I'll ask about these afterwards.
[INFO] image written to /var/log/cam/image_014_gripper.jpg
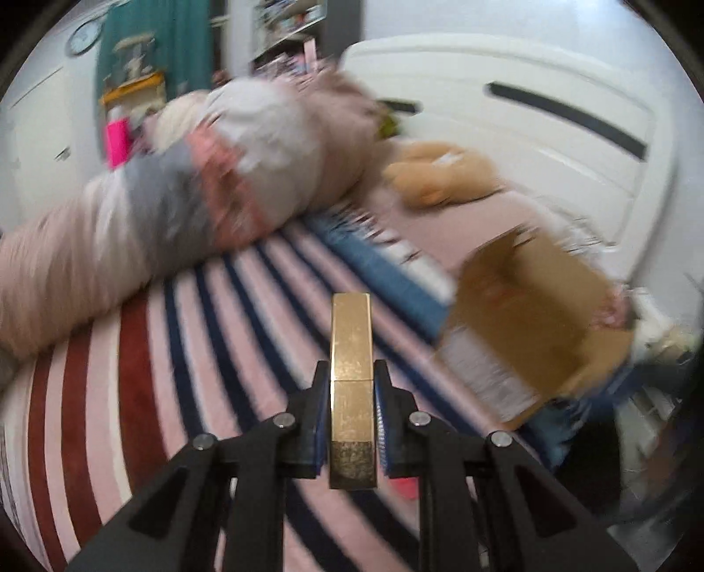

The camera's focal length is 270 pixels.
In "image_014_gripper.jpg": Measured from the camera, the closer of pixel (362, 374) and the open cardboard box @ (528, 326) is pixel (362, 374).
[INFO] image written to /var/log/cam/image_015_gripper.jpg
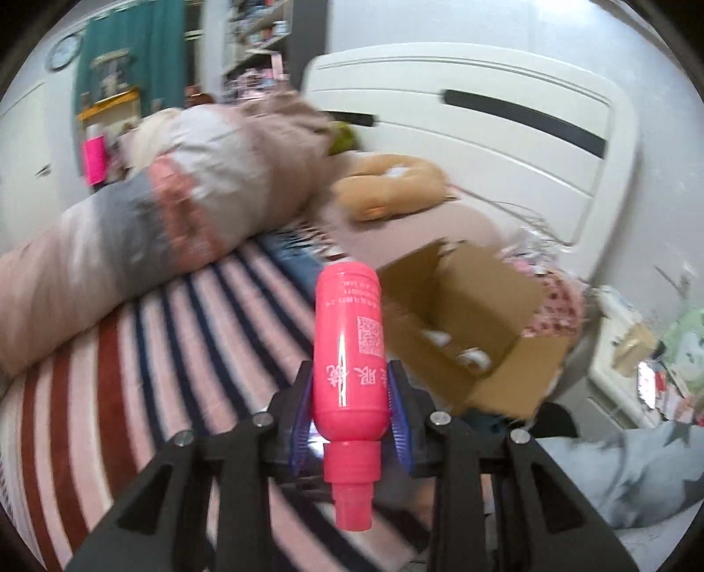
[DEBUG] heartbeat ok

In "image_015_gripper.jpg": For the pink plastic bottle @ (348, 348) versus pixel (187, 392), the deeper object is pixel (187, 392).
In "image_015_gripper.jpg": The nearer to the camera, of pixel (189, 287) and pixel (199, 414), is pixel (199, 414).
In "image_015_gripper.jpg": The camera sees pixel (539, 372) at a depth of 21.5 cm.
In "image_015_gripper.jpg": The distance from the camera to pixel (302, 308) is 48.5 cm.
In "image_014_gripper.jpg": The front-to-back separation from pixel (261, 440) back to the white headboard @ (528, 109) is 43.9 cm.
